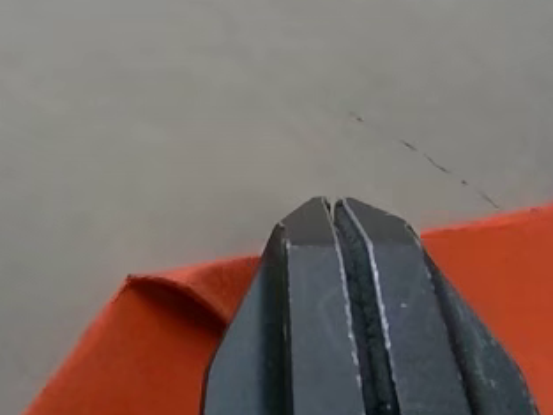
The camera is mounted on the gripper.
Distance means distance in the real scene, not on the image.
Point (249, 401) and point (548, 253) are 7.2 centimetres apart.
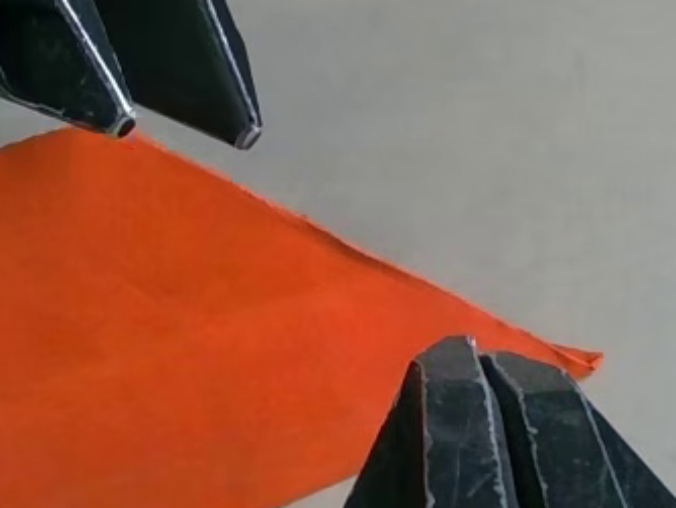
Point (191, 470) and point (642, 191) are 12.4 centimetres apart.
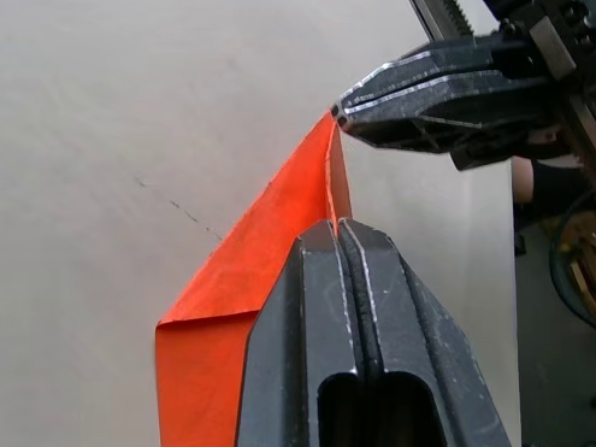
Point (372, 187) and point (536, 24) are 9.2 centimetres apart.
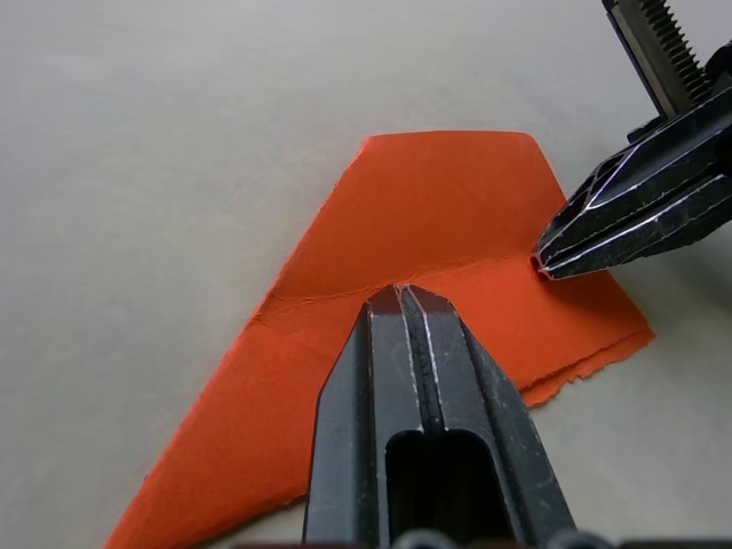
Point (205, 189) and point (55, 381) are 5.7 centimetres apart.
